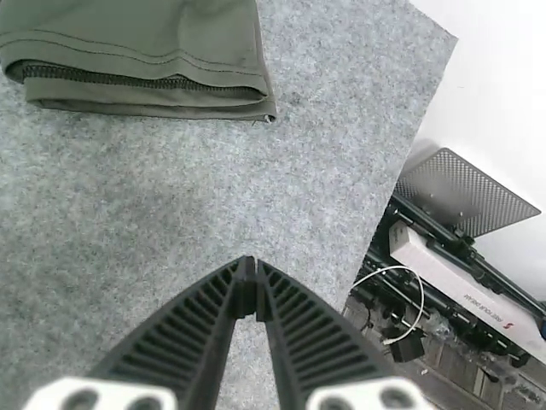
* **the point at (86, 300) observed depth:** 7.7 inches.
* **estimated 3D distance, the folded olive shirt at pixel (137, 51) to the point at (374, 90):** 6.9 inches.
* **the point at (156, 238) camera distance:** 8.5 inches.
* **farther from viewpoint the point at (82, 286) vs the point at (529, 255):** The point at (529, 255).
